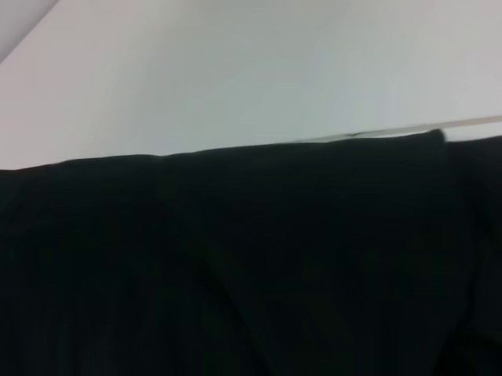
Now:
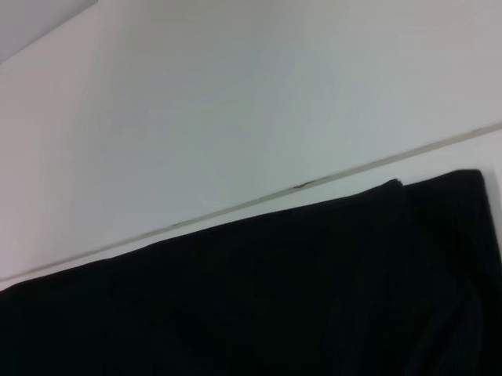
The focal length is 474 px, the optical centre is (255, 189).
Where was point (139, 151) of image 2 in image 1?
[203, 79]
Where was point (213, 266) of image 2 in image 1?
[253, 190]
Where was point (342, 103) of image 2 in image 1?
[414, 66]
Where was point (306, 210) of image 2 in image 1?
[355, 156]
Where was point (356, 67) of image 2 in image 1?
[437, 35]
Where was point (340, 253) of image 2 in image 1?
[379, 199]
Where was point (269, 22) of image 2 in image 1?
out of view
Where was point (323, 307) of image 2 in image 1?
[351, 242]
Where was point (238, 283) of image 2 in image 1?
[273, 209]
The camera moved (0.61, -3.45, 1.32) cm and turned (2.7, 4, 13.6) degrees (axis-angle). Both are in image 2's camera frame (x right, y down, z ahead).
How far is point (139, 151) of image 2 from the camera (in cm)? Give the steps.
Match in image 1: (203, 79)
Lens distortion: small
With the camera's turn undone = (203, 79) rotated by (-2.7, -4, -13.6) degrees = (148, 120)
Disparity in y = 120 - 151 = -31 px
Pixels from centre = 120 - 189 = -69 px
Depth = (focal length * move down - pixels from centre * move ahead) / disparity = (474 * (-3.45) - (-69) * 1.32) / (-31) = (-1635.3 - (-91.08)) / (-31) = -1544.22 / (-31) = 49.8 cm
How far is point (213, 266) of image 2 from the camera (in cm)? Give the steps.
Match in image 1: (253, 190)
Lens distortion: small
With the camera's turn undone = (253, 190) rotated by (-2.7, -4, -13.6) degrees = (223, 217)
Disparity in y = 217 - 266 = -49 px
Pixels from centre = 217 - 189 = 28 px
Depth = (focal length * move down - pixels from centre * move ahead) / disparity = (474 * (-3.45) - 28 * 1.32) / (-49) = (-1635.3 - 36.96) / (-49) = -1672.26 / (-49) = 34.1 cm
